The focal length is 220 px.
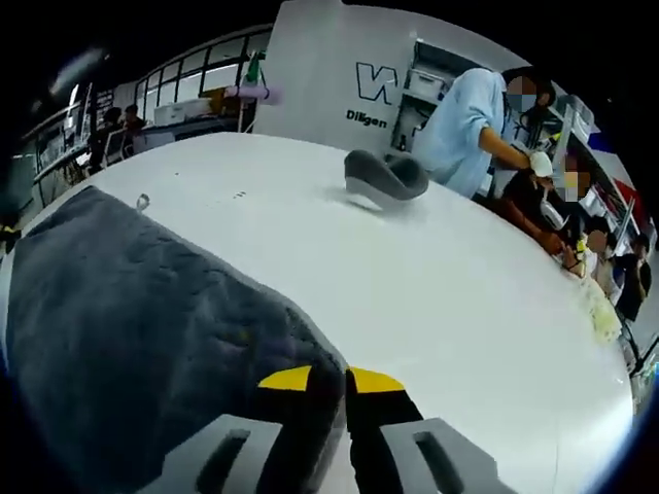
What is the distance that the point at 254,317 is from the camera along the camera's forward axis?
0.137 m

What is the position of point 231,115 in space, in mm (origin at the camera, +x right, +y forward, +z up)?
(-1125, 1823, 1682)

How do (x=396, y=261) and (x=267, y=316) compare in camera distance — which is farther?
(x=396, y=261)

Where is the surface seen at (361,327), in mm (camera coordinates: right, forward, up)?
(23, 160, -48)

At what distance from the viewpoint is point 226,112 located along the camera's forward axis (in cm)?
179.9

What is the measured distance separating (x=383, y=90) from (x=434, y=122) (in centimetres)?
166.1

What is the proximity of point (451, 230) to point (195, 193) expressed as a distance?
443 millimetres

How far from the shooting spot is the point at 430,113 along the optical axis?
64.75 inches

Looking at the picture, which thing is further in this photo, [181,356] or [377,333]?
[377,333]

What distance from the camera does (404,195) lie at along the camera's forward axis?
0.306 metres

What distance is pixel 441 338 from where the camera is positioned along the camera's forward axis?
0.163m

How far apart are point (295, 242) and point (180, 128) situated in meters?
2.197

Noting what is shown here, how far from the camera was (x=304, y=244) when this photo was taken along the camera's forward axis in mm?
227

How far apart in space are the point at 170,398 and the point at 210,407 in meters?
0.026

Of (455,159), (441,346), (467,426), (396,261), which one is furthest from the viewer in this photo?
(455,159)

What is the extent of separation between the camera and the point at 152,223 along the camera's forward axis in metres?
0.196

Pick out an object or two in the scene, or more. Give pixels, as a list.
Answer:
- towel (134,329)

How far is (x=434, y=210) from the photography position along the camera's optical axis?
16.31 inches
